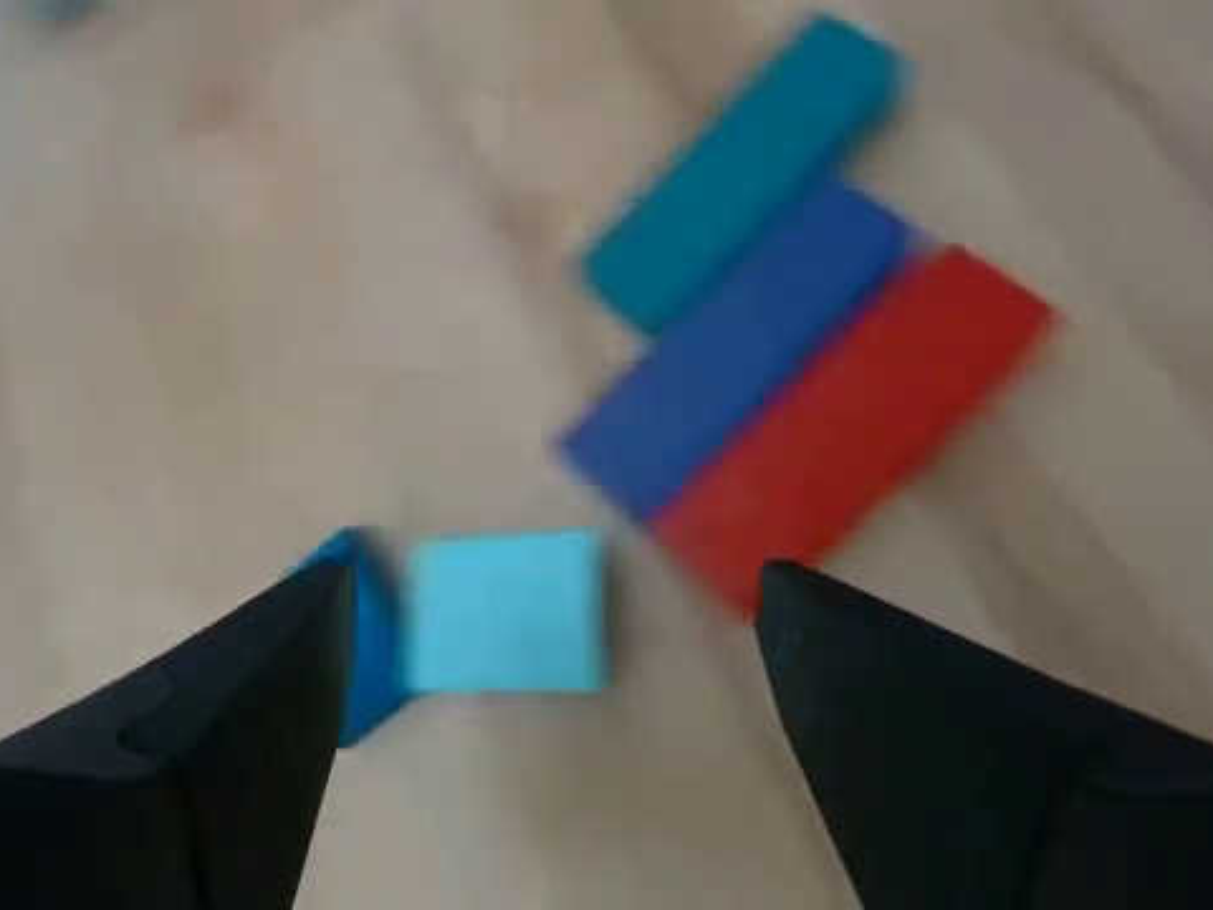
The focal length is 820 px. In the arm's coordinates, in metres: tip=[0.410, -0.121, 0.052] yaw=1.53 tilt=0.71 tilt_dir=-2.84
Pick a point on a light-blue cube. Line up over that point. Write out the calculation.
Light-blue cube: pixel (504, 607)
Spot straight below the gripper: (603, 635)
Error right in the image: about -0.018 m
Error up in the image: about 0.005 m
Image right, in the arm's axes = (cos(yaw), sin(yaw)) = (cos(1.53), sin(1.53)) = (0.041, 0.999)
Image up, in the arm's axes = (-sin(yaw), cos(yaw)) = (-0.999, 0.041)
Move = error right * image right + error up * image up = -0.018 * (0.041, 0.999) + 0.005 * (-0.999, 0.041) = (-0.006, -0.018) m
New position = tip + move = (0.410, -0.121) + (-0.006, -0.018) = (0.404, -0.139) m
Length of the move = sqrt((-0.006)^2 + (-0.018)^2) = 0.019 m
Lined up before the move (within 0.02 m)? 0.019 < 0.02, so yes
